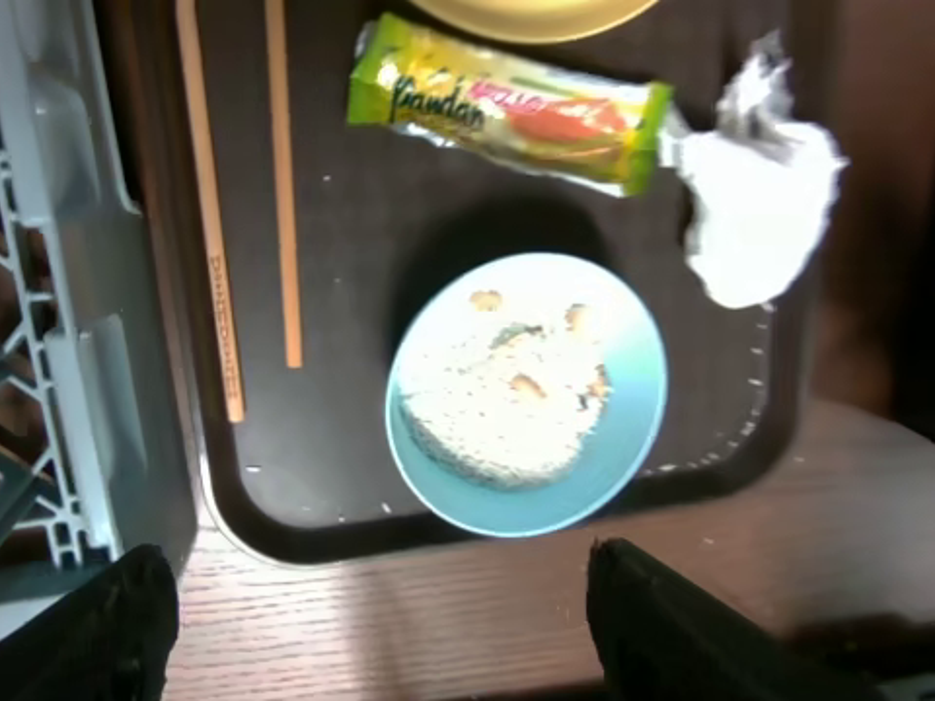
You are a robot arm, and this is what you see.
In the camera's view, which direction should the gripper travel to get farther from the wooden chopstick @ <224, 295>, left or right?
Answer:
right
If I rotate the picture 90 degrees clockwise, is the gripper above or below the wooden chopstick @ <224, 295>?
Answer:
below
